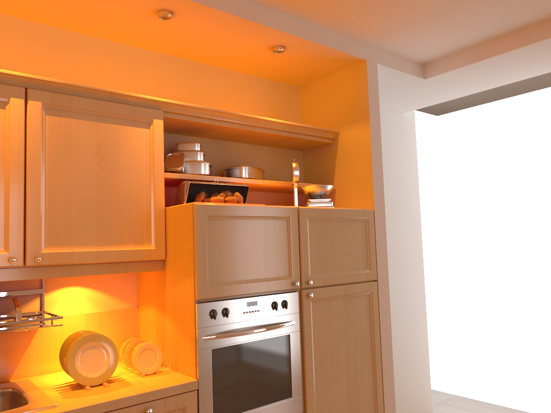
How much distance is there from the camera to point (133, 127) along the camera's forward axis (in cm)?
219

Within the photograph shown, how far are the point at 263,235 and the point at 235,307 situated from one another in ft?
1.20

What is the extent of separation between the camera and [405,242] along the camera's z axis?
397 cm

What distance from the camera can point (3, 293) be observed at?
6.82 feet

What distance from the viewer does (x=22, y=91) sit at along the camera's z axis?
190 cm

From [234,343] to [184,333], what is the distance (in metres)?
0.23

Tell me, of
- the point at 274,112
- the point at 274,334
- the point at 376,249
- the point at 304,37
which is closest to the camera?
the point at 274,334

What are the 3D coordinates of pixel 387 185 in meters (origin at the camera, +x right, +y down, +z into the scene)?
(0.91, -0.17, 3.87)

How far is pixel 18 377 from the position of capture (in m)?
2.09

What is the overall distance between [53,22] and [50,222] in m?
1.01

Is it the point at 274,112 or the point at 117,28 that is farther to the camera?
the point at 274,112

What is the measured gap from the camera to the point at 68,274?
6.49ft

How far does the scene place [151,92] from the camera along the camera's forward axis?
2616mm

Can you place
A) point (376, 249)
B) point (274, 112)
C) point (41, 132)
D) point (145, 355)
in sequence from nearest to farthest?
point (41, 132) → point (145, 355) → point (376, 249) → point (274, 112)

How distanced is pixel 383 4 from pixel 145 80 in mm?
1312

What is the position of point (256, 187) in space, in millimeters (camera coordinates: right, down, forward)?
(-112, -112, 2799)

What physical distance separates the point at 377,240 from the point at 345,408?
939mm

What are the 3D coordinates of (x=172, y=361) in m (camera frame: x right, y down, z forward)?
(-0.47, 0.70, 2.16)

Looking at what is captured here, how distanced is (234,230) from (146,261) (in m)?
0.44

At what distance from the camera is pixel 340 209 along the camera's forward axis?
2621mm

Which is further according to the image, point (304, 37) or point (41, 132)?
point (304, 37)

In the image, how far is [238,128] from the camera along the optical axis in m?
2.60

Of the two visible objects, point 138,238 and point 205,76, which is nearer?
point 138,238
